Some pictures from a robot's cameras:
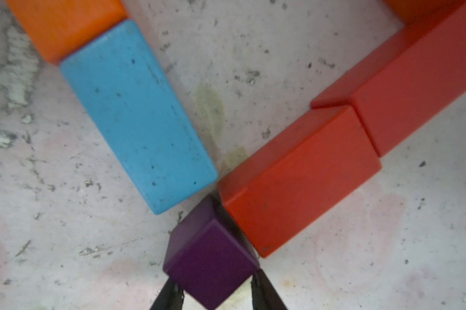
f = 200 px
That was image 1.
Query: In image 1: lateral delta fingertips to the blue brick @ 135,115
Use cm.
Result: Left by 2.8 centimeters
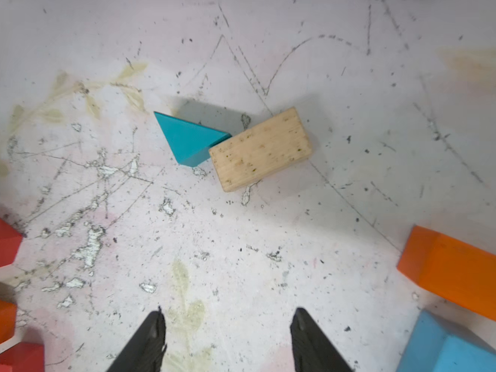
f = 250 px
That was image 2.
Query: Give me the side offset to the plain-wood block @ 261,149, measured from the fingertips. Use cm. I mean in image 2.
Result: Right by 2.2 centimeters
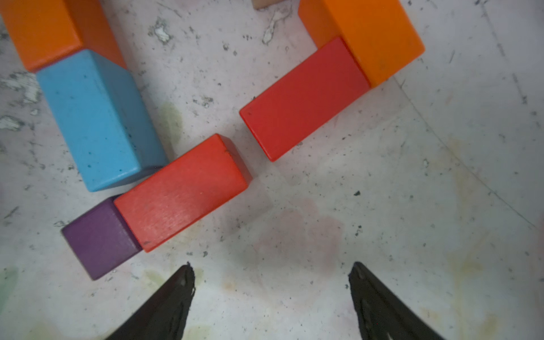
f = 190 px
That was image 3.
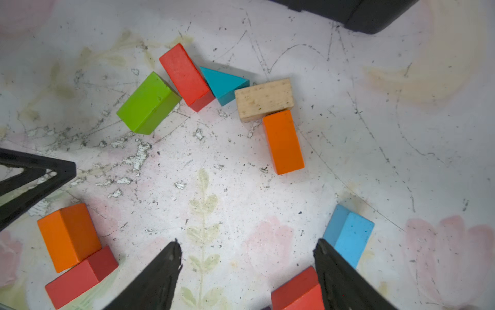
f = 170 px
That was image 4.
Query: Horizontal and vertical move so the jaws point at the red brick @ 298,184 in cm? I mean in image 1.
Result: Right by 3.2 centimeters, up by 4.7 centimeters
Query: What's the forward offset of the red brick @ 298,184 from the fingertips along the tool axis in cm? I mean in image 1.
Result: 0.5 centimeters
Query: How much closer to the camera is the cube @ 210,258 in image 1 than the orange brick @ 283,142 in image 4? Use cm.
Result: 10.1 centimeters
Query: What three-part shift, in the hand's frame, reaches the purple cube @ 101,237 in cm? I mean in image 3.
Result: Left by 8.4 centimeters, up by 1.7 centimeters, forward by 0.7 centimeters
